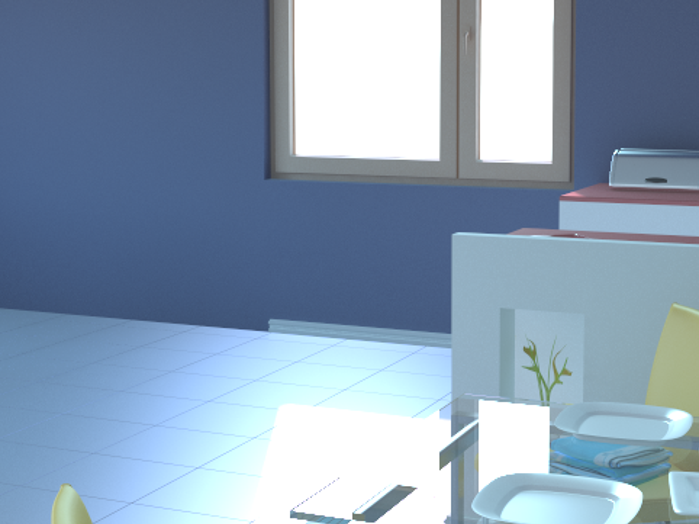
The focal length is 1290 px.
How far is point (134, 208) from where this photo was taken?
6.30 meters

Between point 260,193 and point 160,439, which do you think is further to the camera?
point 260,193

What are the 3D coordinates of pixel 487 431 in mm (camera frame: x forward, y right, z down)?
(2239, 240, 292)

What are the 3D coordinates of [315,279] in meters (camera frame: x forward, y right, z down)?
(5.93, -0.16, 0.08)

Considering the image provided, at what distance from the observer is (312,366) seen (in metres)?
5.36

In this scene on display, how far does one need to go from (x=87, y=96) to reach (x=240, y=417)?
7.82 feet

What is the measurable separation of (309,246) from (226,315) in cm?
57

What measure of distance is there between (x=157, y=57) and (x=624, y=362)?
362 cm

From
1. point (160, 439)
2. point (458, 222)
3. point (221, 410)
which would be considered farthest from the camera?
point (458, 222)

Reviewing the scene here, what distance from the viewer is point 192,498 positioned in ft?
12.3

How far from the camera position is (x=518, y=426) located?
89.5 inches

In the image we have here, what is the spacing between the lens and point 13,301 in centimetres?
668

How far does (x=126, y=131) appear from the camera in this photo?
6.25m

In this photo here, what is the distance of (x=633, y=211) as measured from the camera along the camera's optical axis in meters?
4.66

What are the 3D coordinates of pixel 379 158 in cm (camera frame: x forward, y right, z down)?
(576, 13, -46)

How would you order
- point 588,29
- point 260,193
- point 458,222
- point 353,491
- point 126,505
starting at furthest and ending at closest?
point 260,193 > point 458,222 > point 588,29 > point 126,505 > point 353,491

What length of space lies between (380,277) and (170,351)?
0.98 meters

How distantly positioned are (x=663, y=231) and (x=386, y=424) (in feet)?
4.00

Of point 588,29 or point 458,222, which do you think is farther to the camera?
point 458,222

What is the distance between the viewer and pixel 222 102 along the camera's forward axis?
6011mm

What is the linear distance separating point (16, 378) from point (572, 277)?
9.23ft

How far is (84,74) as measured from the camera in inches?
249

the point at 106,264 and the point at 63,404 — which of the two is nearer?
the point at 63,404
